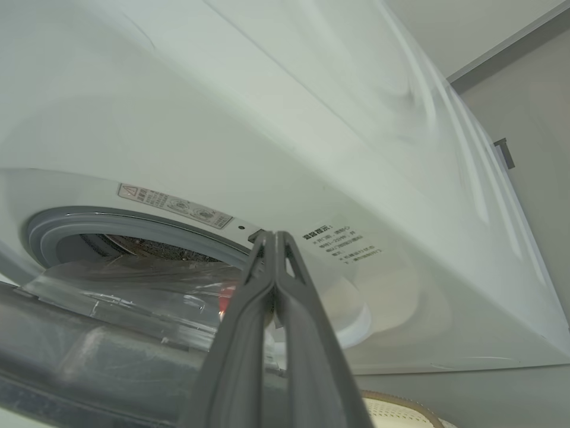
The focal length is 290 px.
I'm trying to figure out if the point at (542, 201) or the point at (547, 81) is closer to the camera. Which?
the point at (542, 201)
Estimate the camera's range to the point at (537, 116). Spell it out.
sixty-one centimetres
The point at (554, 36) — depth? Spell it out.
sixty-eight centimetres
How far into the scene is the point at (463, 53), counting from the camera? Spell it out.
sixty-eight centimetres
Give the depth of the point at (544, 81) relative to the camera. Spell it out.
sixty-four centimetres
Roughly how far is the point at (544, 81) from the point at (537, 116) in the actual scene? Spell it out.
nine centimetres
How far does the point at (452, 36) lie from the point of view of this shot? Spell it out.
sixty-five centimetres
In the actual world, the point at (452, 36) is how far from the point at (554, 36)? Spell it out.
twenty-four centimetres
